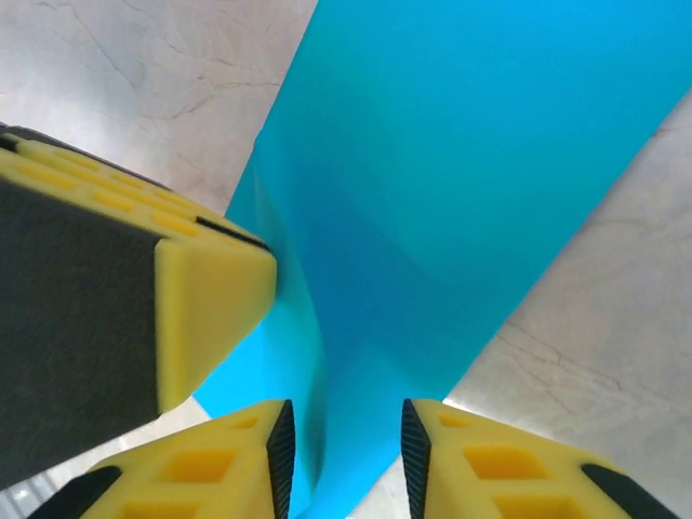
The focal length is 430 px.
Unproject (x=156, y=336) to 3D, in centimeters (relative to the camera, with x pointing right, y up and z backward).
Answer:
(-3.4, -1.4, -7.7)

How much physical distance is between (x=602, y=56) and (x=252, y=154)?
100mm

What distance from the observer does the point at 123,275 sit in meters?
0.071

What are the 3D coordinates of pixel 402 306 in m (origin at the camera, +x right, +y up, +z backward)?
(0.017, -0.013, -0.119)

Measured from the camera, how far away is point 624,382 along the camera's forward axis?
0.094m

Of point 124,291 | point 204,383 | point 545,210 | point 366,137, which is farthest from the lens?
point 204,383

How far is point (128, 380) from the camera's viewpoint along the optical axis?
0.077 metres

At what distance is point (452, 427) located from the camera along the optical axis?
0.245 feet

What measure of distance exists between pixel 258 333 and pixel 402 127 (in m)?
0.083

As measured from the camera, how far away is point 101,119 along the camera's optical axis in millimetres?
183

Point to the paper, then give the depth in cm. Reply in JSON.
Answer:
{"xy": [465, 162], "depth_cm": 10.7}

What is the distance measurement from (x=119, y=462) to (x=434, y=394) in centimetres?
7.9

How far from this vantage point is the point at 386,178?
0.387ft

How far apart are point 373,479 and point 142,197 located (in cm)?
10.3

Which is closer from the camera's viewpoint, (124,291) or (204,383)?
(124,291)

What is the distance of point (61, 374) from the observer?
72mm

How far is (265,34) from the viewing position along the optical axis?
135 mm

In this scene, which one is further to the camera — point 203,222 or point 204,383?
point 204,383
